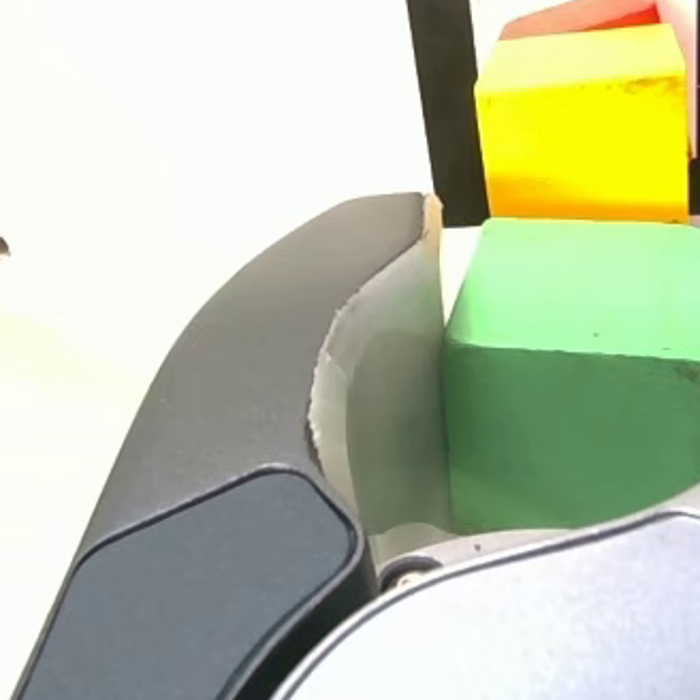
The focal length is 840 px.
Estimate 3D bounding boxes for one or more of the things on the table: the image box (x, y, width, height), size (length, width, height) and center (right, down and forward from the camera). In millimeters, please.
1. yellow cube: [476, 23, 213, 199], [40, 32, 81], [56, -62, 190] mm

